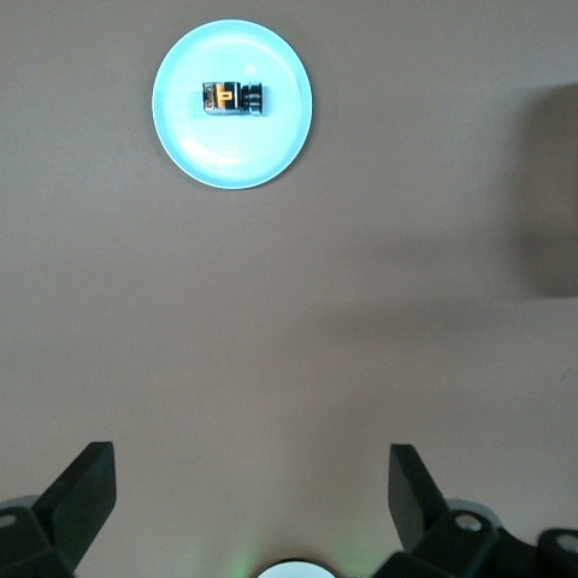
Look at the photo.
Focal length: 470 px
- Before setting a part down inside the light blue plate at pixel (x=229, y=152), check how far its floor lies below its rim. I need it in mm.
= 12
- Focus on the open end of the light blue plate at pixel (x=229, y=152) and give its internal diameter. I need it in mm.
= 174
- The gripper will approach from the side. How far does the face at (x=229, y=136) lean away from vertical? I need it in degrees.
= 89
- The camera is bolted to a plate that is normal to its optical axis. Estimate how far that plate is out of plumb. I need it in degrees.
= 79
